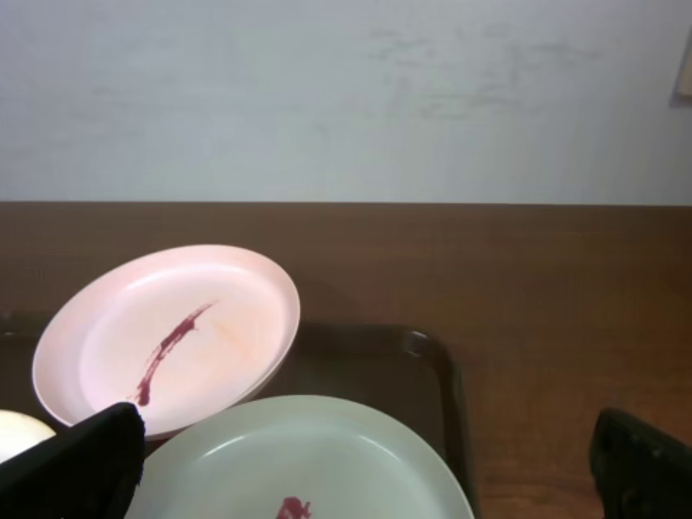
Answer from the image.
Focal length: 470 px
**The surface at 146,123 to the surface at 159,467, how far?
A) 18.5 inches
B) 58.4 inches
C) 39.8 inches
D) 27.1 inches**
A

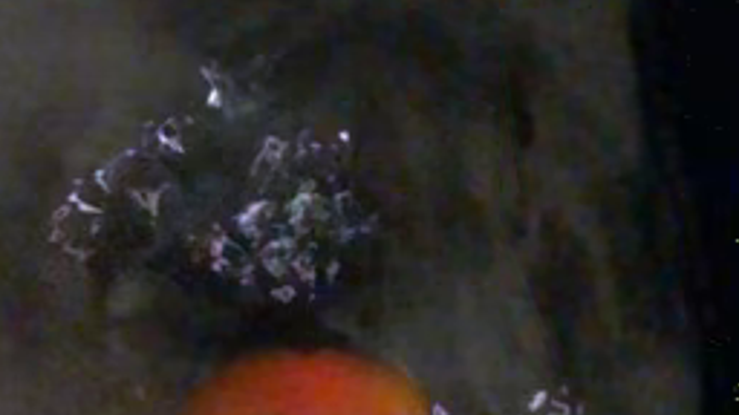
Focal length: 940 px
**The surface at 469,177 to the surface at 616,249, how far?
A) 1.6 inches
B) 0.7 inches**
B

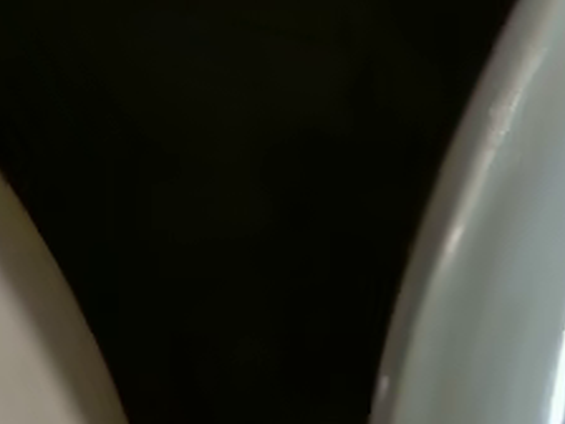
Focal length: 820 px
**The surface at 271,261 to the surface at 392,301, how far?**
0.5 inches

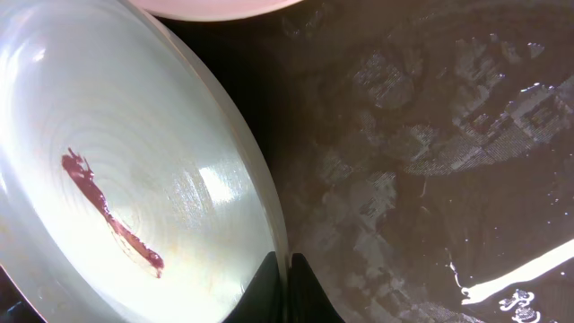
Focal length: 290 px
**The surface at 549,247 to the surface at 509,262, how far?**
0.6 inches

